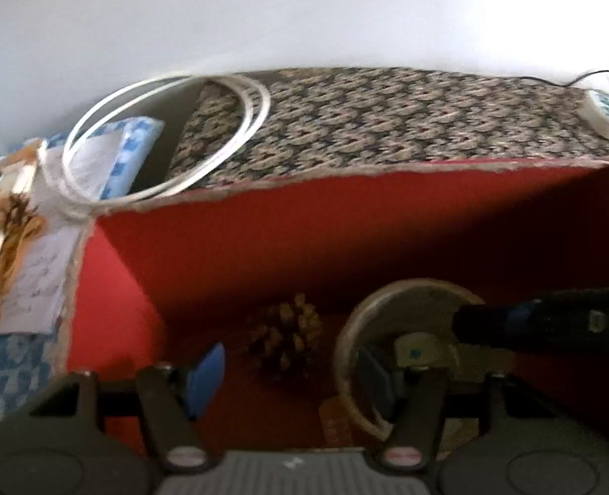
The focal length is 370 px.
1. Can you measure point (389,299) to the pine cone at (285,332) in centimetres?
6.3
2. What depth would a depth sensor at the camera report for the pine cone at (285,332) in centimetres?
19.5
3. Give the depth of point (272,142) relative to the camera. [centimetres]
36.4
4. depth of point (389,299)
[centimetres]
16.1
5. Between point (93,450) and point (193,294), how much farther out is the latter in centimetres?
14.7
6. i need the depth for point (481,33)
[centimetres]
42.0
